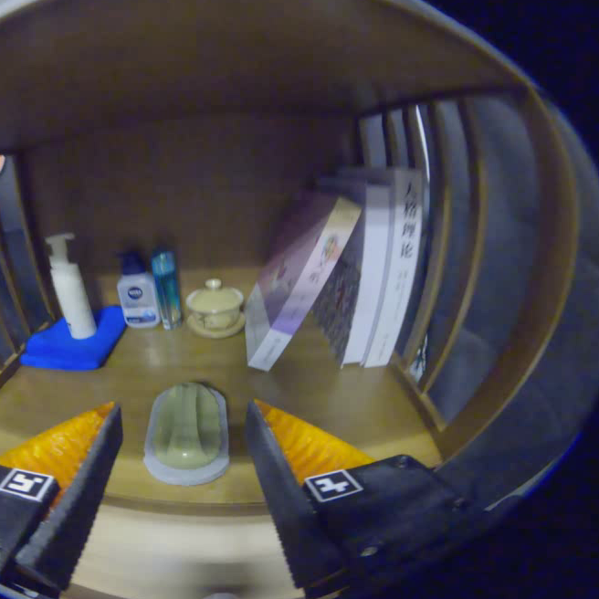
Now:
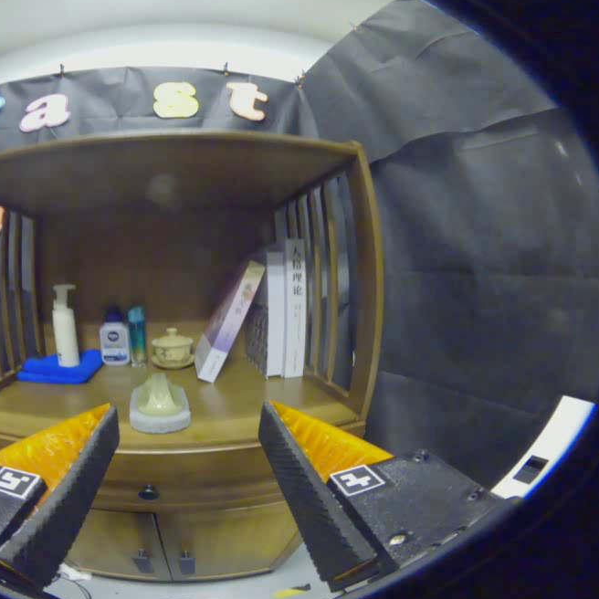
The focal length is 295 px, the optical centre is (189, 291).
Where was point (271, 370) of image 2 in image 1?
[349, 356]
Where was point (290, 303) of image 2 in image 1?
[393, 269]
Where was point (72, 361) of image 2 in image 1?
[85, 330]
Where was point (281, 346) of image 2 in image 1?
[369, 327]
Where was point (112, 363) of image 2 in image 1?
[138, 326]
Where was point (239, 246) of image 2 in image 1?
[310, 161]
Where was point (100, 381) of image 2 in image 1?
[121, 356]
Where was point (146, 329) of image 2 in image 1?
[179, 280]
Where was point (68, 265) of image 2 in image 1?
[67, 201]
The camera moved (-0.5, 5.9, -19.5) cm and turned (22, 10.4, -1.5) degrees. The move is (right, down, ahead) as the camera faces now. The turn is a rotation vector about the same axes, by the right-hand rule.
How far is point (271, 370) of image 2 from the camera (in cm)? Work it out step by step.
Match in image 1: (349, 356)
Lens distortion: too large to triangulate
Estimated depth ≈ 48.0 cm
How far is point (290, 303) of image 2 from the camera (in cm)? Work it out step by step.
Match in image 1: (393, 269)
Lens distortion: too large to triangulate
Estimated depth ≈ 47.0 cm
